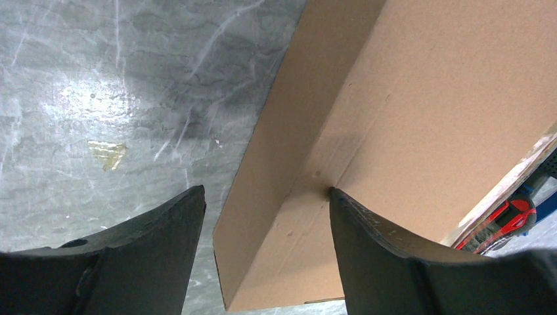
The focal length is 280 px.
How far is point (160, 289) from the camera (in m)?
0.094
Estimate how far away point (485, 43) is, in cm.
12.5
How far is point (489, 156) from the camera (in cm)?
17.9
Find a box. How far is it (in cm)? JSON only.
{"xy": [410, 108], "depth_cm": 13.2}
